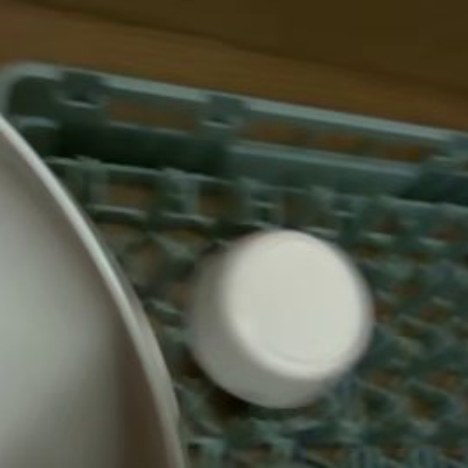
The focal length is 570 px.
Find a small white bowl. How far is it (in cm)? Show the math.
Location: (283, 309)
Opposite edges: (213, 380), (341, 252)
Apparent span = √((341 - 213)² + (380 - 252)²) = 181 px
Actual span ≈ 11.6 cm
Depth = focal length · actual span / apparent span = 570 · 11.6 / 181 = 36.5 cm
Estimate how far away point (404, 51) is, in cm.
53.9
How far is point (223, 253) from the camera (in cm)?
36.4
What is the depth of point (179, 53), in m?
0.512
